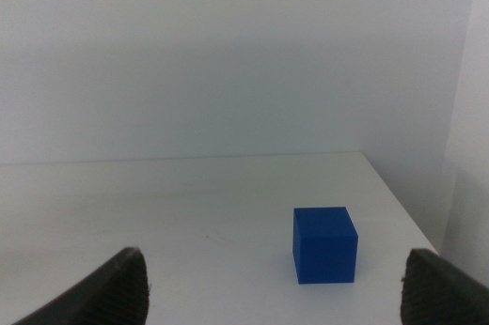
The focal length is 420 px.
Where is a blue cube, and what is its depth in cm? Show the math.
Location: (324, 244)
Edges: (324, 208), (326, 283)
Size in pixels = √((326 − 324)² + (283 − 208)²) = 75 px
Physical size ≈ 6.8 cm
Distance from the camera = focal length × physical size ÷ size in pixels = 420 × 6.8 ÷ 75 = 38.1 cm
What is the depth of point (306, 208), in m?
0.40
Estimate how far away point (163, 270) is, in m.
0.41
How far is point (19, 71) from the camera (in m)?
0.60
